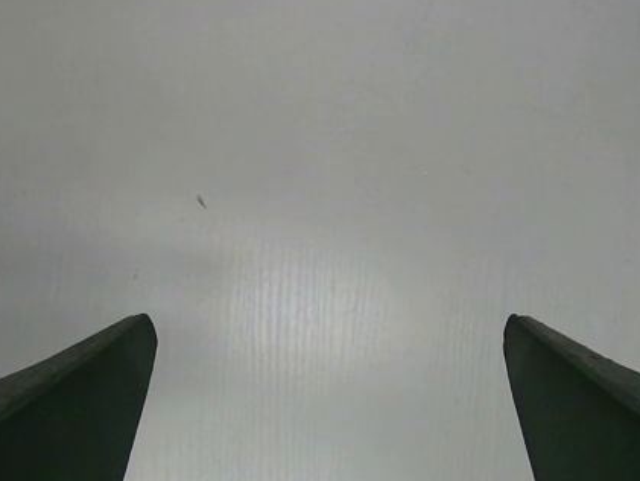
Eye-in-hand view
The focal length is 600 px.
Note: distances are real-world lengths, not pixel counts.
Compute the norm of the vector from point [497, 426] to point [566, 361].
Around 28.5cm.
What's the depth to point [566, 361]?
Looks like 10.8cm.
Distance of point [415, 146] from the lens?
That's 35.5cm.
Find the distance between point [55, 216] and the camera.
Close to 28.7cm.
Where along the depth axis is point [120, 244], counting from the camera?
Looks like 29.7cm.
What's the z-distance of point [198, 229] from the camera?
Its depth is about 31.0cm.
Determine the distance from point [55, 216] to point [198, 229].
Looks like 6.8cm.
